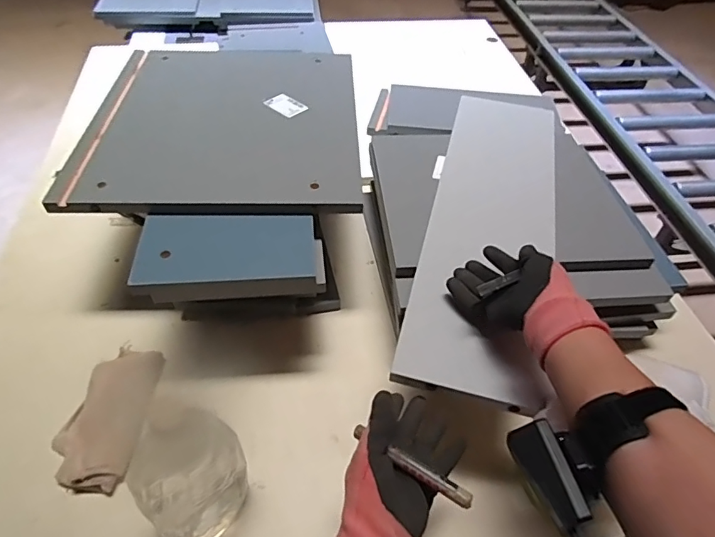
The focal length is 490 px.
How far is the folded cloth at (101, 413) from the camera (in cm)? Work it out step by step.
Endpoints: (128, 348), (76, 493)
Physical size ≈ 17.8 cm
Apparent size = sqrt((128 - 76)^2 + (493 - 348)^2) = 154 px
Distance from the camera = focal length * physical size / apparent size = 490 * 17.8 / 154 = 56.6 cm
